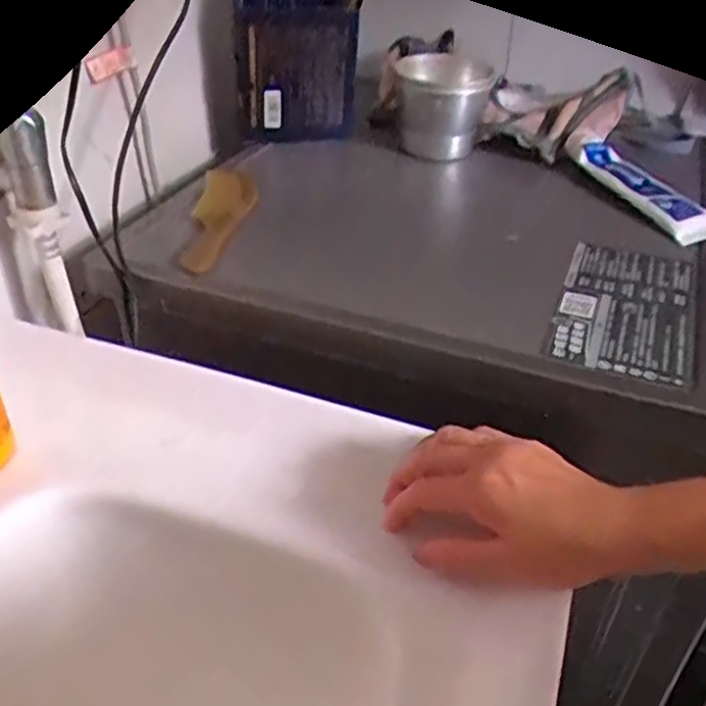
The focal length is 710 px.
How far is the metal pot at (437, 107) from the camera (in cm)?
80.3
